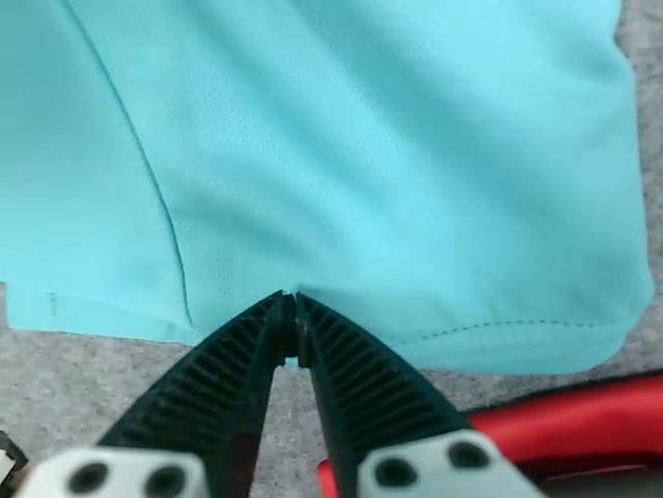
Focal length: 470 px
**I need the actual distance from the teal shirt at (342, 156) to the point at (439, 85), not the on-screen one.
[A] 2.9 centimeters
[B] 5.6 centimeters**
A

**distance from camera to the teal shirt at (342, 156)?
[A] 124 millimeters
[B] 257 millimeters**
A

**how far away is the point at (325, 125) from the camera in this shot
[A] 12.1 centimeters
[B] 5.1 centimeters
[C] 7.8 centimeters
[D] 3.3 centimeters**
A

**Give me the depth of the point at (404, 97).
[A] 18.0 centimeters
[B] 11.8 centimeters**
B

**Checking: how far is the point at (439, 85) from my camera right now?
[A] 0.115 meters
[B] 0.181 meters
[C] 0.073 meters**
A

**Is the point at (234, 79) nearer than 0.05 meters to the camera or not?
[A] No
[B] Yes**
A

